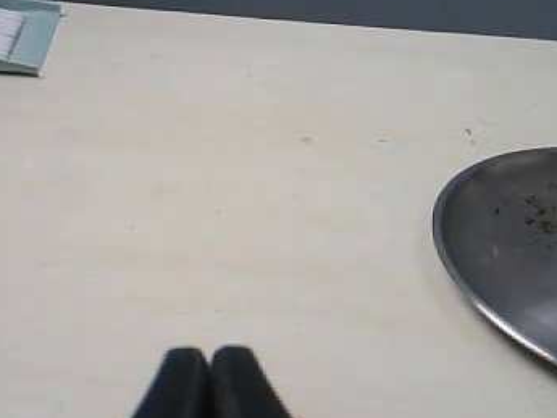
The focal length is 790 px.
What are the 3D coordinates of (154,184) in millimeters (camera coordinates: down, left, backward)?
(-14, 73, -463)

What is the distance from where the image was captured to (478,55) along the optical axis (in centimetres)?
64.1

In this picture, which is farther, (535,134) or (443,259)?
(535,134)

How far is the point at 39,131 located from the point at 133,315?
187 mm

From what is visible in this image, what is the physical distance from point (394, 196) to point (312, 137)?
7.7 centimetres

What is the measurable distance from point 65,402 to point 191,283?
9.3 centimetres

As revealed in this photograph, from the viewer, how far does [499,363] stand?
369 millimetres

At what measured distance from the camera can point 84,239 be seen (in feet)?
1.37

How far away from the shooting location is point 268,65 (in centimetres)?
60.5

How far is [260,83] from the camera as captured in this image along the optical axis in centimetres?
58.2

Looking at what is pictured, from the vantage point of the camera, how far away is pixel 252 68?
0.60 m

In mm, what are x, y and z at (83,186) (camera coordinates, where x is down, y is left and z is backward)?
(-13, 114, -457)

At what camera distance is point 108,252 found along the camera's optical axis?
1.343 ft

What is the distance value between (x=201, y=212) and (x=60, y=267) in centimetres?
8.7

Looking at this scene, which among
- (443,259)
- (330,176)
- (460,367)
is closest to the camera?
(460,367)

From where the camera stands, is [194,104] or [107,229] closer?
[107,229]

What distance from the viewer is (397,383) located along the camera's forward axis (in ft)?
1.16
